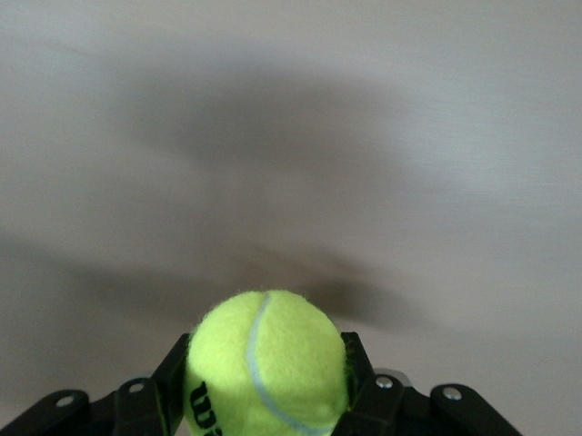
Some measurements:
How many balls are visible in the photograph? One ball
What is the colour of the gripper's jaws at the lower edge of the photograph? Black
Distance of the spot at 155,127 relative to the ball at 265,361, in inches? ~4.9 inches
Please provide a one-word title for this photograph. Grip
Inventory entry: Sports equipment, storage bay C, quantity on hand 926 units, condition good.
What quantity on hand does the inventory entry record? The inventory entry records a quantity on hand of 926 units.
